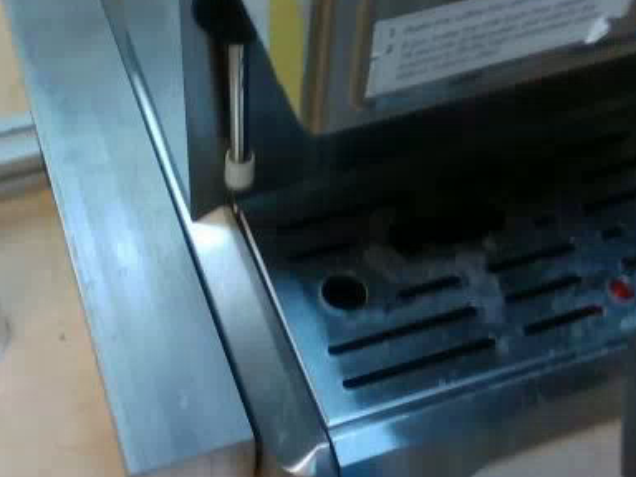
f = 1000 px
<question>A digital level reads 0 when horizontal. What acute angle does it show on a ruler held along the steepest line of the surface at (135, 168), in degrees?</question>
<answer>1 deg.</answer>
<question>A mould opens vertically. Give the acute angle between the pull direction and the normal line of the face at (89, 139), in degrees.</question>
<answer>1 deg.</answer>
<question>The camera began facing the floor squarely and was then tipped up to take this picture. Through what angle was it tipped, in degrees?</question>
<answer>34 deg.</answer>
